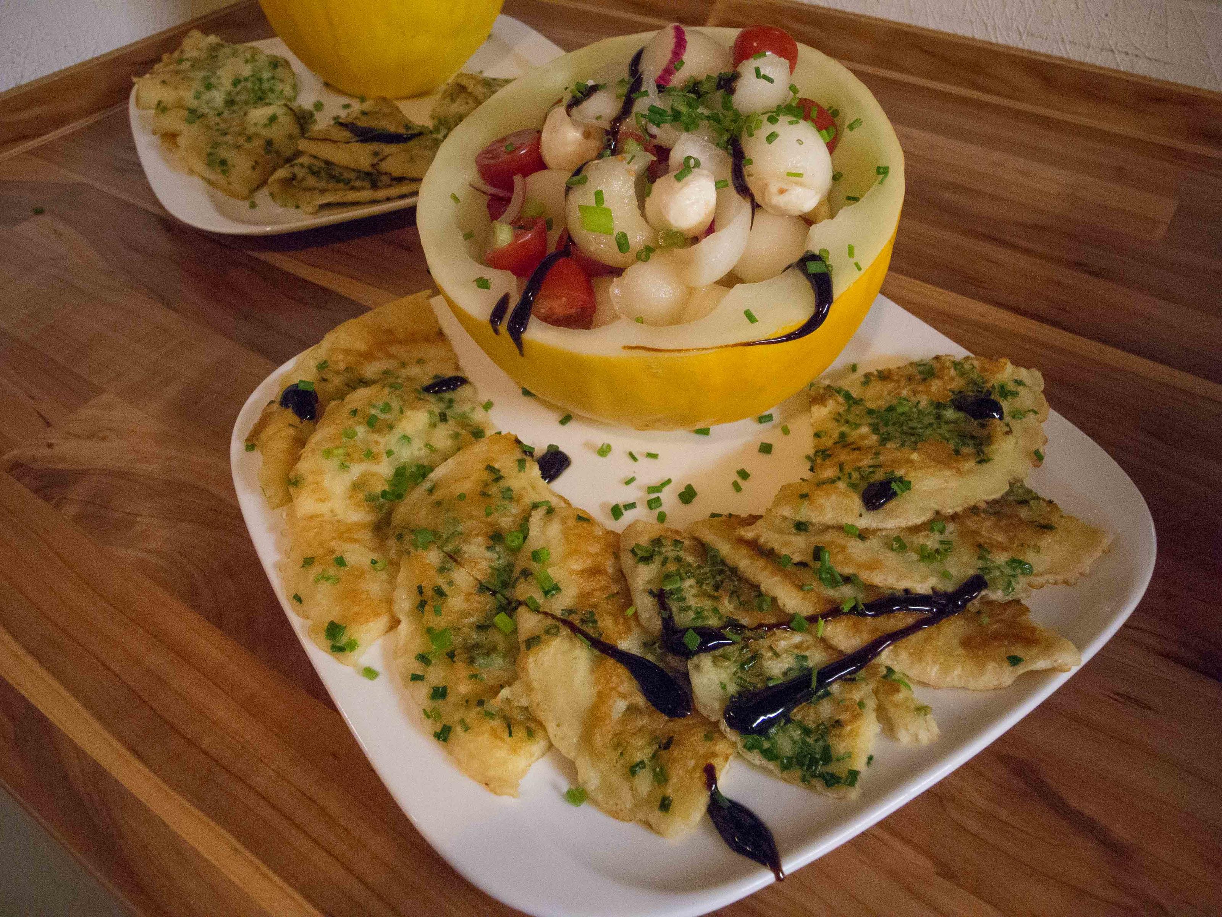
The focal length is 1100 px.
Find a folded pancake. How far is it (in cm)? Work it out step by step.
Position in the image: (919, 655)
Edge pixels: (692, 531), (1066, 670)
Apparent span = √((1066 − 692)² + (670 − 531)²) = 399 px
Actual span ≈ 11.1 cm
Depth = focal length × actual span ÷ apparent span = 1100 × 11.1 ÷ 399 = 30.6 cm
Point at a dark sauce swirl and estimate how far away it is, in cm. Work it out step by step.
Position in the image: (808, 686)
Edge pixels: (727, 725), (986, 584)
Apparent span = √((986 − 727)² + (725 − 584)²) = 295 px
Actual span ≈ 7.9 cm
Depth = focal length × actual span ÷ apparent span = 1100 × 7.9 ÷ 295 = 29.5 cm
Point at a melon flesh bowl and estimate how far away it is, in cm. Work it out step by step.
Position in the image: (703, 344)
Edge pixels: (435, 281), (890, 256)
Apparent span = √((890 − 435)² + (281 − 256)²) = 456 px
Actual span ≈ 14.6 cm
Depth = focal length × actual span ÷ apparent span = 1100 × 14.6 ÷ 456 = 35.2 cm
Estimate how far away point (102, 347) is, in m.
0.474
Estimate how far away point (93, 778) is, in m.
0.340
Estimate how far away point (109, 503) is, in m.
0.414
